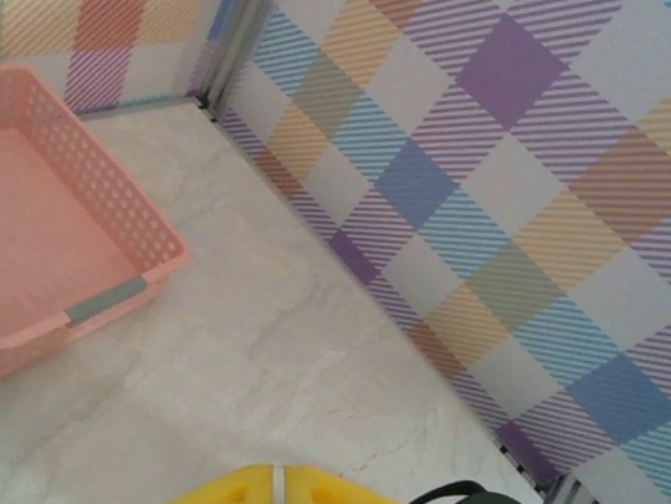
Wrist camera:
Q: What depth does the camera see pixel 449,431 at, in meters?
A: Its depth is about 0.687 meters.
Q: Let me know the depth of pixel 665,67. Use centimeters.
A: 57.3 centimeters or so.
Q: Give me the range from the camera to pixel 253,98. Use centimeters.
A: About 87.6 centimeters.
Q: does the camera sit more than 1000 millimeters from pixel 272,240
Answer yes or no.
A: no
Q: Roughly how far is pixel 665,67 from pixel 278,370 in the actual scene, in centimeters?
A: Somewhere around 47.3 centimeters.
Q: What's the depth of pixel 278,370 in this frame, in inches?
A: Its depth is about 24.3 inches.
